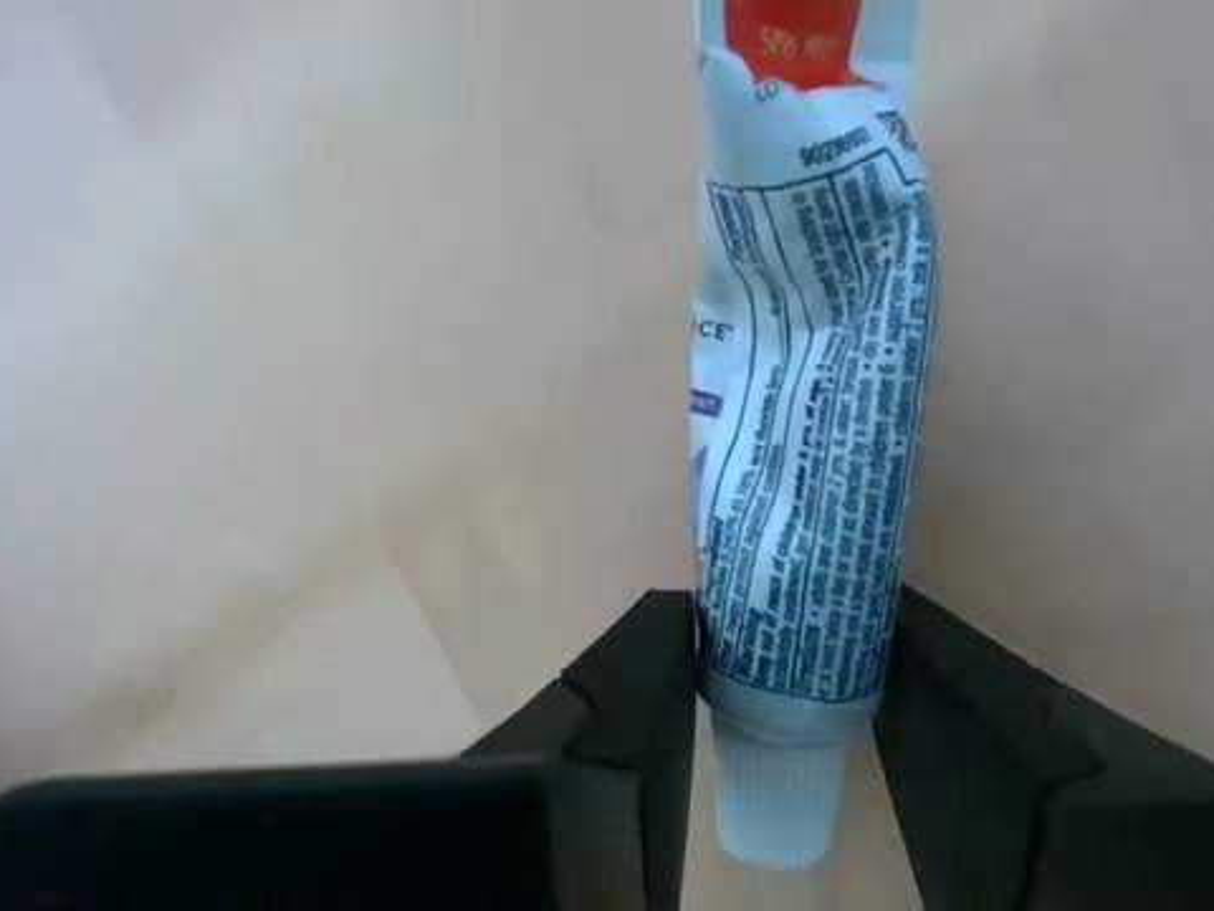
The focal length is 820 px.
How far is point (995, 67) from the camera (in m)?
0.114
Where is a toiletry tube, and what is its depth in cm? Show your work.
Location: (803, 408)
Opposite edges: (691, 434), (916, 435)
Size in pixels = √((916 − 691)² + (435 − 434)²) = 225 px
Real size ≈ 2.5 cm
Depth = focal length × real size ÷ size in pixels = 820 × 2.5 ÷ 225 = 9.1 cm
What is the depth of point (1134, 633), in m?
0.107
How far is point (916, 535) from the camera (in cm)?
11.5
